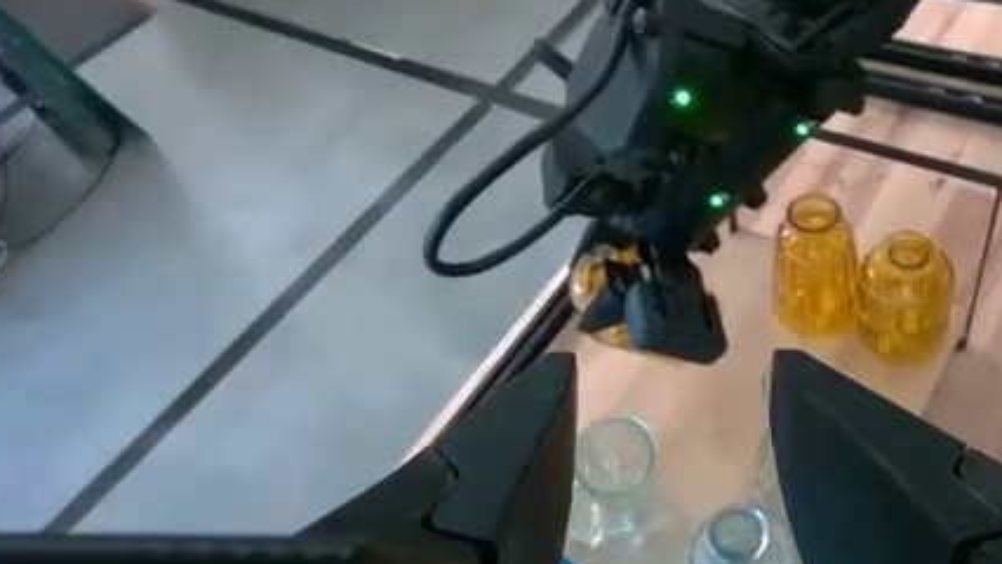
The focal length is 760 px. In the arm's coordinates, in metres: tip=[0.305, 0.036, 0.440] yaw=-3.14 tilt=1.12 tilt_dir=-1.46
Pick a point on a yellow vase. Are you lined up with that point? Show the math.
Yellow vase: at (815, 238)
Where the gripper would land if lowered vertically: below the image
Offset right in the image ≈ 0.059 m
Offset up in the image ≈ 0.293 m
Image right, in the arm's axes = (cos(yaw), sin(yaw)) = (cos(-3.14), sin(-3.14)) = (-1.000, -0.002)
Image up, in the arm's axes = (-sin(yaw), cos(yaw)) = (0.002, -1.000)
Move = offset right × image right + offset up × image up = 0.059 × (-1.000, -0.002) + 0.293 × (0.002, -1.000) = (-0.058, -0.293) m
New position = tip + move = (0.305, 0.036) + (-0.058, -0.293) = (0.247, -0.257) m
Length of the move = √((-0.058)² + (-0.293)²) = 0.299 m
Lined up (within 0.02 m)? 0.299 ≥ 0.02, so no
